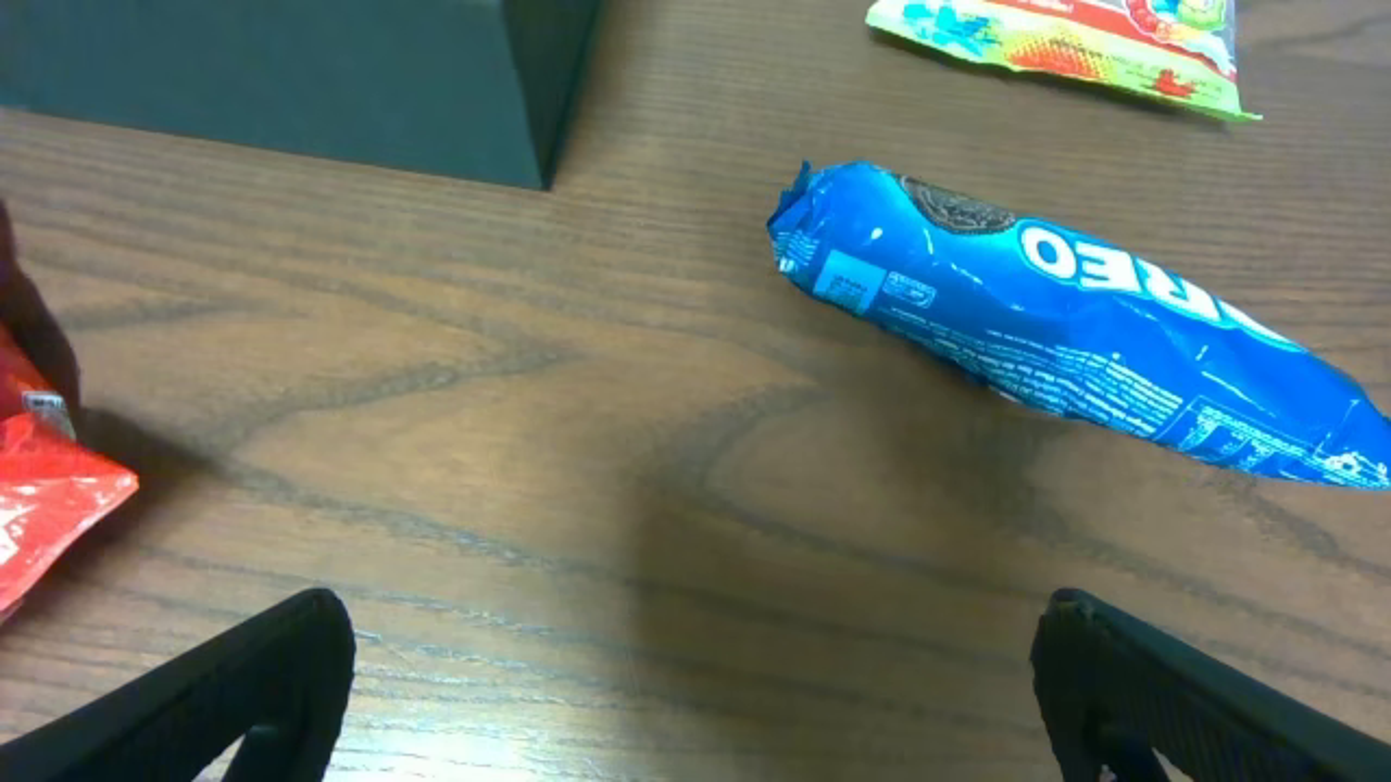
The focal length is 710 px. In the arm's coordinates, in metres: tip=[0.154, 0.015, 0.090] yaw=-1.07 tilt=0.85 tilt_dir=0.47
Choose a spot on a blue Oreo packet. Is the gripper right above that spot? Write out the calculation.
Blue Oreo packet: at (1079, 329)
Where the gripper would land: (674, 673)
Gap right in the image ~ 0.109 m
Gap up in the image ~ 0.086 m
Image right, in the arm's axes = (cos(yaw), sin(yaw)) = (cos(-1.07), sin(-1.07)) = (0.480, -0.877)
Image up, in the arm's axes = (-sin(yaw), cos(yaw)) = (0.877, 0.480)
Move = gap right * image right + gap up * image up = 0.109 * (0.480, -0.877) + 0.086 * (0.877, 0.480) = (0.128, -0.054) m
New position = tip + move = (0.154, 0.015) + (0.128, -0.054) = (0.282, -0.039) m
Length of the move = sqrt(0.128**2 + (-0.054)**2) = 0.139 m
Lined up (within 0.02 m)? 0.139 >= 0.02, so no
